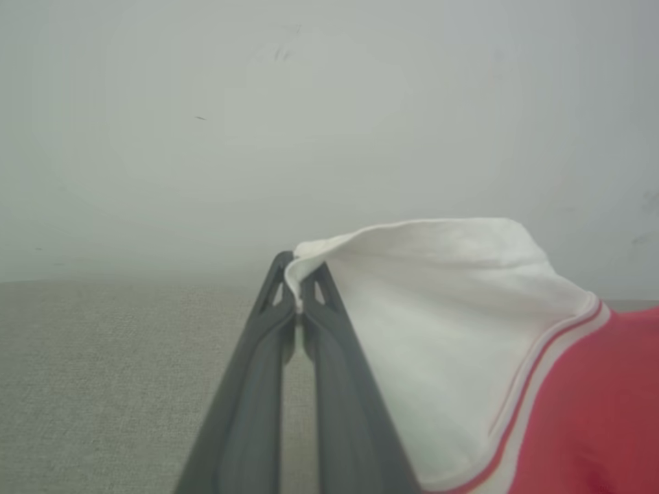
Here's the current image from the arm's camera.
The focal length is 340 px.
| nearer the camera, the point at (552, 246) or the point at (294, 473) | The point at (294, 473) |
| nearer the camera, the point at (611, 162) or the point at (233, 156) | The point at (233, 156) |
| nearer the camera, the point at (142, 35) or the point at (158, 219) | The point at (142, 35) |
